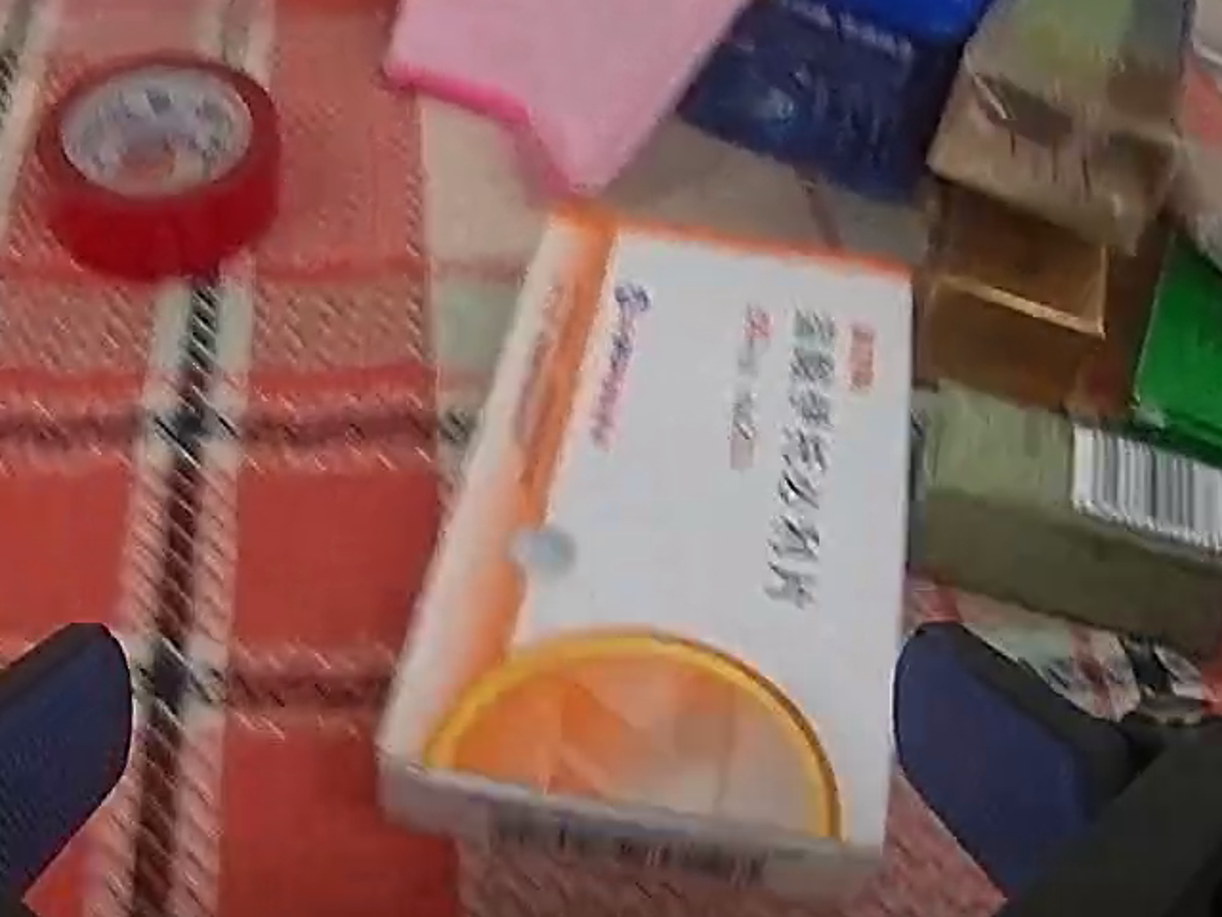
(1) I'm wondering whether the white-and-orange medicine box seen at (650, 644) is less wide than 5 inches.
Solution: Yes
